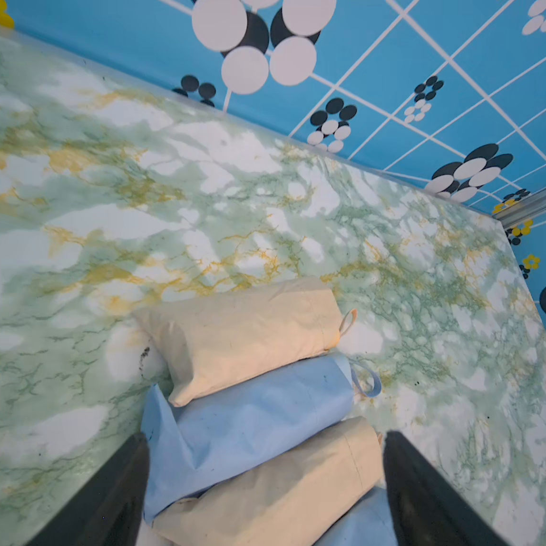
The along-axis distance from the fingertips to the light blue sleeve at [218, 436] works out to 73 mm.
In the left-right direction, the light blue sleeve at [218, 436] is displaced from the claw by 25 mm left.
